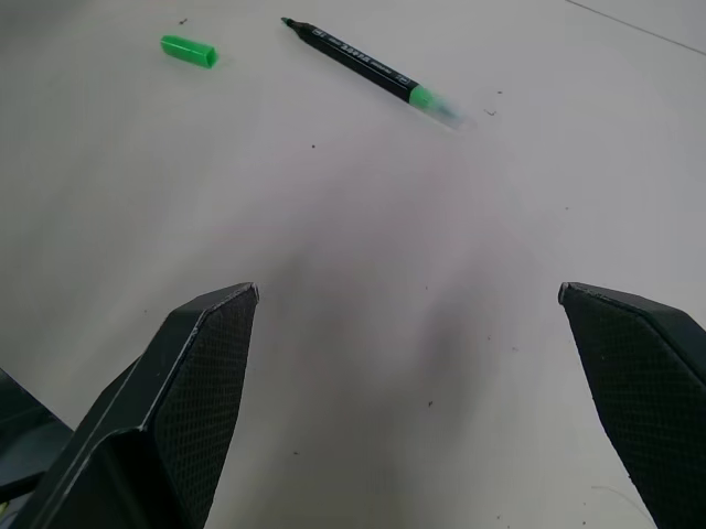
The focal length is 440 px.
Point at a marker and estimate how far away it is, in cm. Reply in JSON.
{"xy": [351, 57], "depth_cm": 26.2}
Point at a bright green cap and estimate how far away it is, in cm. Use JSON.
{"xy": [188, 50], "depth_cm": 25.6}
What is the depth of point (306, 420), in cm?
16.8
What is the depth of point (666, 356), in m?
0.067
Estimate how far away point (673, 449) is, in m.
0.066
